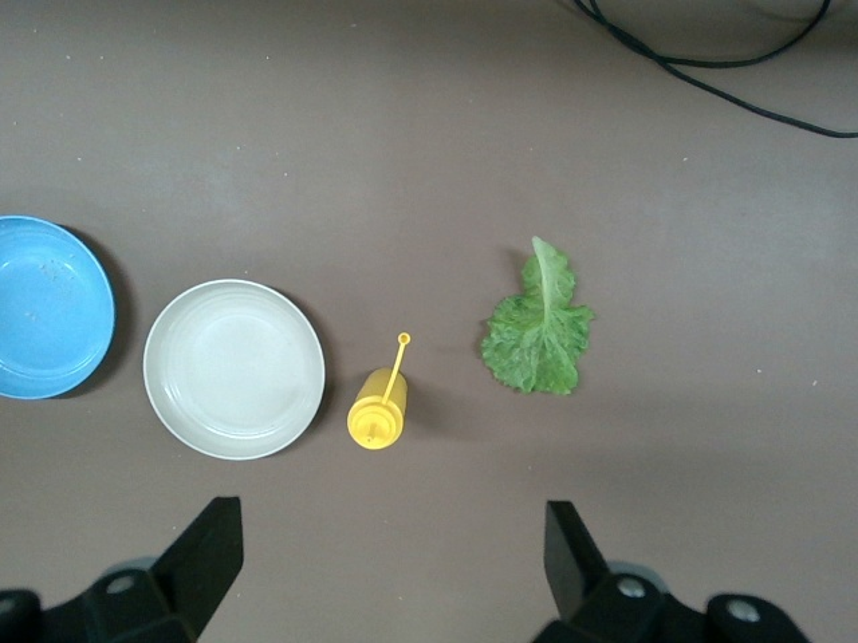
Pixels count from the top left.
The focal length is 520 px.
Does the lettuce leaf sit sideways between the yellow squeeze bottle at pixel <377, 415> and the image's right edge? Answer: Yes.
Should someone who says the lettuce leaf appears left of the gripper in the wrist camera view be corrected? Answer: Yes.
